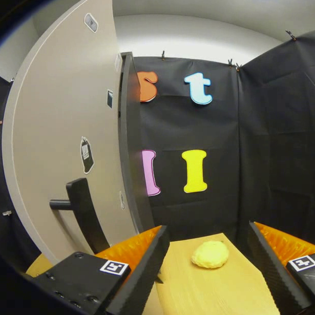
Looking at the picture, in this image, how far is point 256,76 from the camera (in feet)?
2.67

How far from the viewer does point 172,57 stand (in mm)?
998

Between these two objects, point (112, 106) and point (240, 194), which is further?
point (240, 194)

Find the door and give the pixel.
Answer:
(65, 133)

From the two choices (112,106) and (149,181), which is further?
(149,181)

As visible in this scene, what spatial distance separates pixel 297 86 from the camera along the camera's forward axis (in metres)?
0.50

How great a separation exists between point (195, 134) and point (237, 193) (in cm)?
56.2

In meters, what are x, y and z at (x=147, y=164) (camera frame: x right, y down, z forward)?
(-0.063, 0.049, 0.992)

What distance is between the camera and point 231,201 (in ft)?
3.42

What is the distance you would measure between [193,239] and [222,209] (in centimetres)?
36.9

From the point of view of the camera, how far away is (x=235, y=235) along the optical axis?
1.06 meters

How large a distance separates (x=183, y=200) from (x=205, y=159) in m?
0.34

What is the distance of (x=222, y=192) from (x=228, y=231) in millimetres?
369

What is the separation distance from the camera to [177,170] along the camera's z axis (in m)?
1.01

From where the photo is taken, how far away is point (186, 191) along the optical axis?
3.352 ft

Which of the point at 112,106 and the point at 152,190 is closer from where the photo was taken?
the point at 112,106

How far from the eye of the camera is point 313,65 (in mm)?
368

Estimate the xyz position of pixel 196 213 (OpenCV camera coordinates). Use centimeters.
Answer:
(24.3, 43.5, 103.1)
